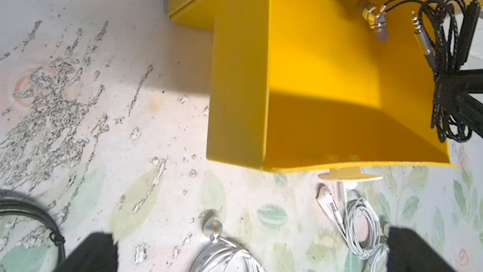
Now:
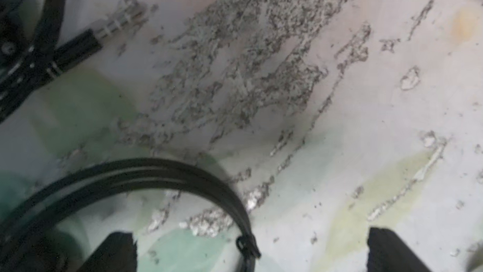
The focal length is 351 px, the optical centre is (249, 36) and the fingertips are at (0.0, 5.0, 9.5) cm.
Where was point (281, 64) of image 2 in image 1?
[62, 142]
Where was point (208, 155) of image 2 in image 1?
[29, 198]
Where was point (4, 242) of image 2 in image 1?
out of view
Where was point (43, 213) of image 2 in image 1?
out of view
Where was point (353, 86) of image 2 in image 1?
[104, 144]
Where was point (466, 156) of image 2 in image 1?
[179, 165]
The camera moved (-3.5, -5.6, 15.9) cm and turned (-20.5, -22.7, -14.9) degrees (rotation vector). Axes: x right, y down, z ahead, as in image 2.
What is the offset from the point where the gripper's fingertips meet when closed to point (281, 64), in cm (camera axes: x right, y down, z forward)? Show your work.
In image 1: (62, 142)
Lens distortion: small, but non-square pixels can throw off triangulation
Depth ≈ 11.1 cm
Right of the camera = (x − centre x) × depth ÷ focal length = (281 − 249) × 11.1 ÷ 351 = 1.0 cm
Down from the camera = (y − centre y) × depth ÷ focal length = (64 − 36) × 11.1 ÷ 351 = 0.9 cm
From the fingertips = (right, down, depth) − fingertips = (1.0, 0.9, 11.1) − (0.0, 5.0, 9.5) = (1.0, -4.1, 1.6) cm
Between the fingers? no
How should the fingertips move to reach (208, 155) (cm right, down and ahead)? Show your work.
In image 1: (29, 198)
Lens distortion: small, but non-square pixels can throw off triangulation
Depth ≈ 11.1 cm
Right of the camera ≈ -1.3 cm
Down from the camera ≈ 3.5 cm
From the fingertips = (right, down, depth) − fingertips = (-1.3, 3.5, 11.1) − (0.0, 5.0, 9.5) = (-1.3, -1.5, 1.6) cm
Between the fingers? no
